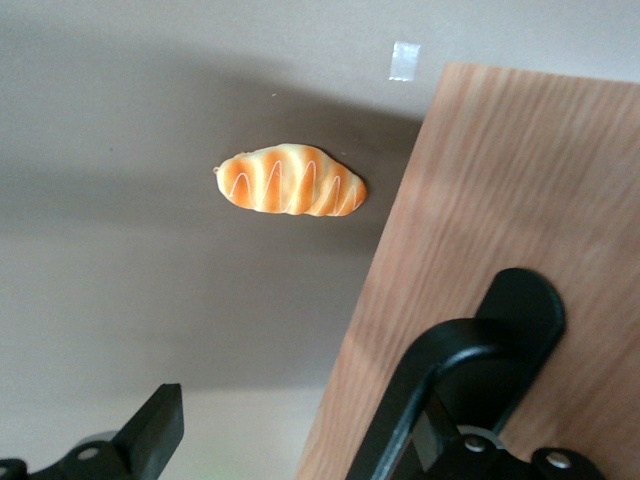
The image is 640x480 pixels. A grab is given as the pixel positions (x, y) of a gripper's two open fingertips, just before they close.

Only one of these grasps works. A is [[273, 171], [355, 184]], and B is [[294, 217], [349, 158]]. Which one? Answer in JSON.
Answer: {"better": "B", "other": "too_narrow"}

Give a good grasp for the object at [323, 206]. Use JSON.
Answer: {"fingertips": [[288, 217], [302, 130]]}

